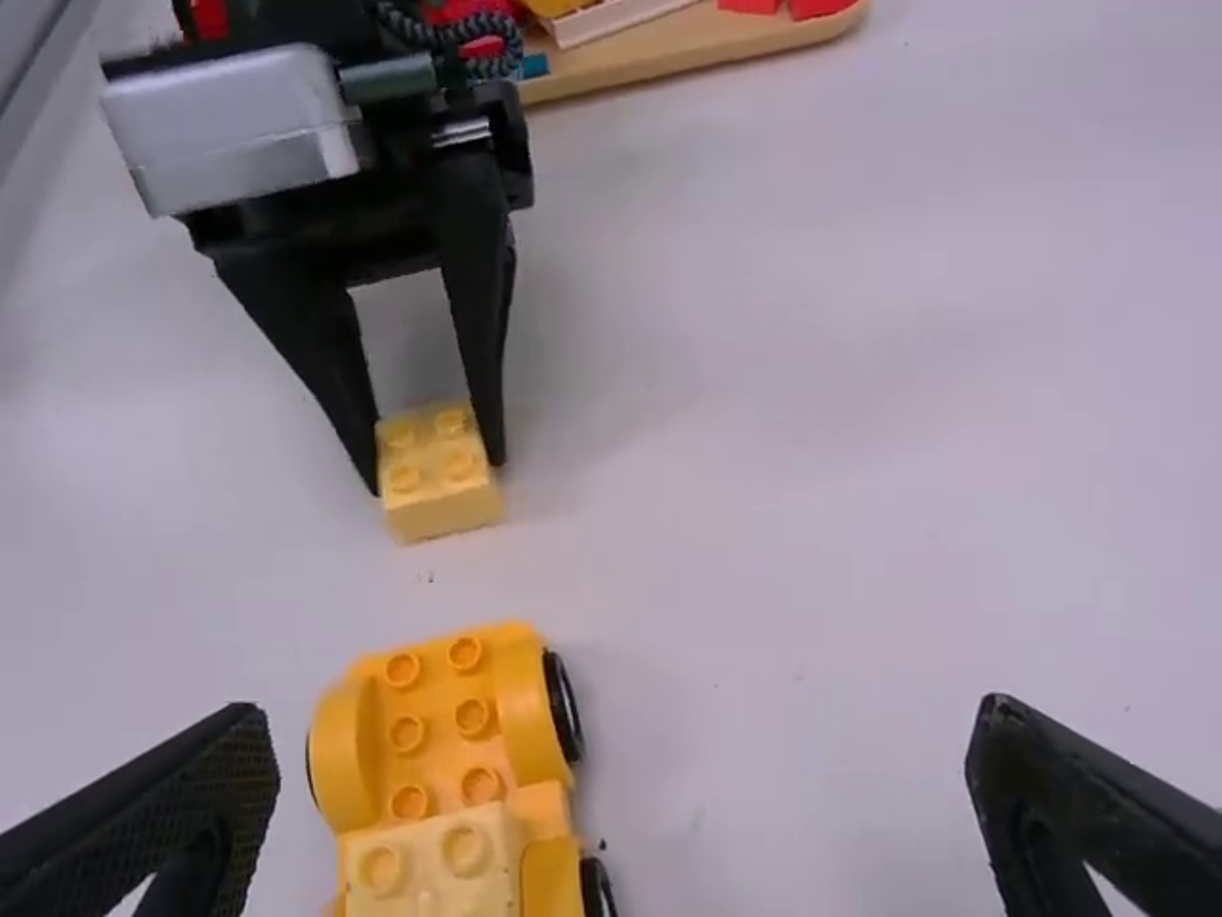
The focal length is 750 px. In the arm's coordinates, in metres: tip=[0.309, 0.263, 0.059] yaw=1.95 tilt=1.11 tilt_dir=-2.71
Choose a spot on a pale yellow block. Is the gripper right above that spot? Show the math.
Pale yellow block: at (430, 872)
Going straight down, the gripper lands at: (671, 874)
Gap right in the image ≈ -0.044 m
Gap up in the image ≈ -0.004 m
Image right, in the arm's axes = (cos(yaw), sin(yaw)) = (cos(1.95), sin(1.95)) = (-0.370, 0.929)
Image up, in the arm's axes = (-sin(yaw), cos(yaw)) = (-0.929, -0.370)
Move = gap right × image right + gap up × image up = -0.044 × (-0.370, 0.929) + (-0.004) × (-0.929, -0.370) = (0.020, -0.039) m
Target = tip + move = (0.309, 0.263) + (0.020, -0.039) = (0.329, 0.224) m
Distance to move = √(0.020² + (-0.039)²) = 0.044 m
Lined up (within 0.02 m)? 0.044 ≥ 0.02, so no
